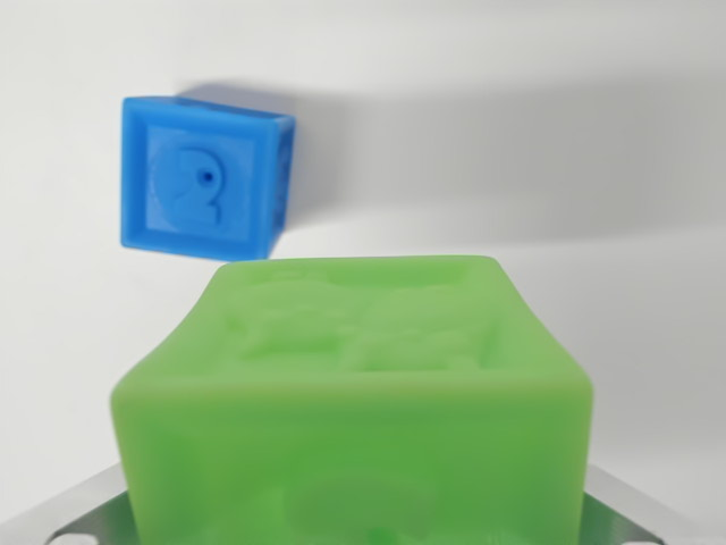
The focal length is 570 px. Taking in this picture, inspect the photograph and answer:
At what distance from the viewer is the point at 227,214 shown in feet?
0.689

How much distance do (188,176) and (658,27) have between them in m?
0.197

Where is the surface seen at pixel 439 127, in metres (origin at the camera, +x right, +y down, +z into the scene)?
(0.029, -0.063, 0.249)

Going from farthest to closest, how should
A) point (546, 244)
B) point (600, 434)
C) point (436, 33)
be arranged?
point (600, 434)
point (546, 244)
point (436, 33)

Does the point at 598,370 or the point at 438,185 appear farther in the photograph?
the point at 598,370

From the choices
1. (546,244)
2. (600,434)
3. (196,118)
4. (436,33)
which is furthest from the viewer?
(600,434)

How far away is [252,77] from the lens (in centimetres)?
24.5

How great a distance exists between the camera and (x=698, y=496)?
299 millimetres

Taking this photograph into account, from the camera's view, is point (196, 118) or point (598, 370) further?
point (598, 370)

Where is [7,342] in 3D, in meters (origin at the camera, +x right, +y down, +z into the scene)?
(-0.177, 0.033, 0.281)

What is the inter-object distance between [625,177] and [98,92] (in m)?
0.231

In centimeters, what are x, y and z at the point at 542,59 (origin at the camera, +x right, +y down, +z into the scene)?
(7.1, -8.9, 24.1)

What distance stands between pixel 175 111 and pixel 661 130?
0.198 m

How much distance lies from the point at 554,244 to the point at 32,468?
28.6 cm

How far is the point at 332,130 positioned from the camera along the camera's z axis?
25.0cm

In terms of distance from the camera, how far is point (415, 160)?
0.253m

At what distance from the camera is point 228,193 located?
208 mm

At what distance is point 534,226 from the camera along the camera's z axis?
260 mm

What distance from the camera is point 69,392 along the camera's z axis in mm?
287

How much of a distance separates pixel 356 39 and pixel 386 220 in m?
0.077

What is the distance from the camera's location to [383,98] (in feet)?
0.808

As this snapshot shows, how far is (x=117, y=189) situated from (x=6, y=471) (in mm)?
166

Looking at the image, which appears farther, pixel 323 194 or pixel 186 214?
pixel 323 194
